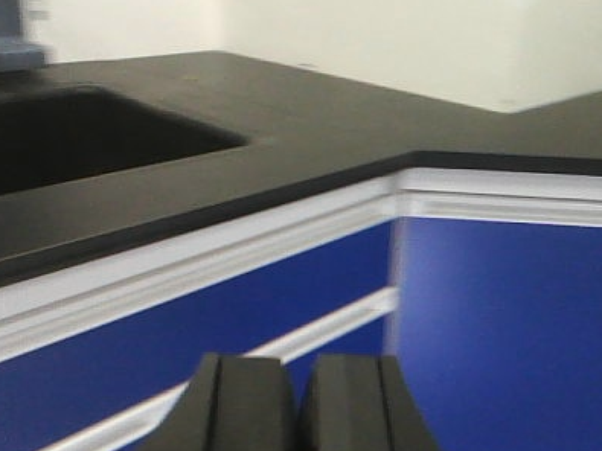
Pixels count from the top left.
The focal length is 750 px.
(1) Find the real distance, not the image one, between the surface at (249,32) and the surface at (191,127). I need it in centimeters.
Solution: approx 54.8 centimeters
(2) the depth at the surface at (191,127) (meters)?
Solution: Its depth is about 1.038 meters.
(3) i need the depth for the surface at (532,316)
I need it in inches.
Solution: Maybe 41.4 inches.
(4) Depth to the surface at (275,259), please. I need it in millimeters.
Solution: It's about 831 millimeters away.
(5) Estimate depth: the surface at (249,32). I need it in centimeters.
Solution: The depth is 152.1 centimeters.
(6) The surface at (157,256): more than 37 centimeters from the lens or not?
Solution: Yes
